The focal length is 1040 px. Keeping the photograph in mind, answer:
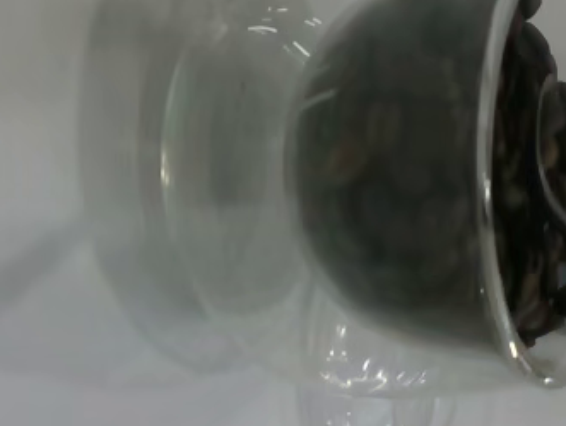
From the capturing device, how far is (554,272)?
22.1 cm

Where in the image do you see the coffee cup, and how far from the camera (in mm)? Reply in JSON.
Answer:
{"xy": [414, 178], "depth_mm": 183}

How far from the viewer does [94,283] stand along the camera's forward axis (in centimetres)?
21.6

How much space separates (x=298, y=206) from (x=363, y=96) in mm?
27

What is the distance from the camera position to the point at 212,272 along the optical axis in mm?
248

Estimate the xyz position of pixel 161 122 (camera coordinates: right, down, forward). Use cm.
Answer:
(-2.7, -2.0, 23.2)

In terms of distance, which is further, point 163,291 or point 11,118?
point 163,291

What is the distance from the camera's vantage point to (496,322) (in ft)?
0.601

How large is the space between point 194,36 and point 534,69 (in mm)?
77

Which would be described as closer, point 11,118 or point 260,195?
point 11,118

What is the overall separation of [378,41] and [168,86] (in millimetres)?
56

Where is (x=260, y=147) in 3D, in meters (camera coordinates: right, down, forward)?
(-0.006, -0.016, 0.262)

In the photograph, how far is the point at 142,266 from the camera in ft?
0.747

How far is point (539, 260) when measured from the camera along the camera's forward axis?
0.706 feet

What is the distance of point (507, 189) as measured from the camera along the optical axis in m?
0.209

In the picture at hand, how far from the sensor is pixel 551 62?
222 mm

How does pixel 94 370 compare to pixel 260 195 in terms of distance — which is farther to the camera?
pixel 260 195

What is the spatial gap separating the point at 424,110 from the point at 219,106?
77 millimetres
